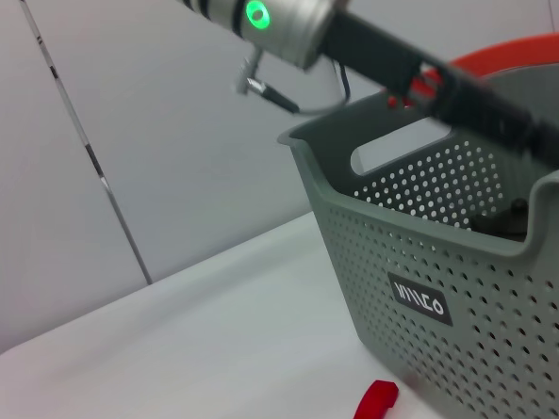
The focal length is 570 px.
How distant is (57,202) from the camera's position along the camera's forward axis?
2.620ft

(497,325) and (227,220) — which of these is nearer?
(497,325)

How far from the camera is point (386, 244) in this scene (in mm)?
347

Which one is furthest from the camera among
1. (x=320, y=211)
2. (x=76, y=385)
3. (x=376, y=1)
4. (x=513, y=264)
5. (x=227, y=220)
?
(x=227, y=220)

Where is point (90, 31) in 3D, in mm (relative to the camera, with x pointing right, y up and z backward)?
(-248, 235, -762)

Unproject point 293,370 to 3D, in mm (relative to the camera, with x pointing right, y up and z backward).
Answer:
(13, -143, -508)

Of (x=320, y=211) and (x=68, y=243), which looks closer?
(x=320, y=211)

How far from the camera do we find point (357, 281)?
42.5 cm

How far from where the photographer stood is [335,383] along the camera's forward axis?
1.543ft

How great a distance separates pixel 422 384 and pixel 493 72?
0.299 meters

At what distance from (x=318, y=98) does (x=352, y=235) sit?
52.5 centimetres

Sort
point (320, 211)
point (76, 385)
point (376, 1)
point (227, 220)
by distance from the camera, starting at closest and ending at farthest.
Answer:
1. point (320, 211)
2. point (76, 385)
3. point (376, 1)
4. point (227, 220)

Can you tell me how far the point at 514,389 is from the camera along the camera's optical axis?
291 millimetres

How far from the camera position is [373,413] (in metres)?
0.405

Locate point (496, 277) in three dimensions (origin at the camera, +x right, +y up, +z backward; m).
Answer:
(0.100, -0.031, -0.265)

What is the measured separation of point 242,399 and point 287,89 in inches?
20.01

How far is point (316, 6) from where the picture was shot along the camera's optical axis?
0.987 feet

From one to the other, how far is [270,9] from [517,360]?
0.218m

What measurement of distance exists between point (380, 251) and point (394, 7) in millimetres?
439

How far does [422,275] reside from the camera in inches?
12.75

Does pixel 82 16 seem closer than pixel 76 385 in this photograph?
No

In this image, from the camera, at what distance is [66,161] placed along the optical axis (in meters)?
0.789

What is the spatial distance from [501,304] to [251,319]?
385 millimetres
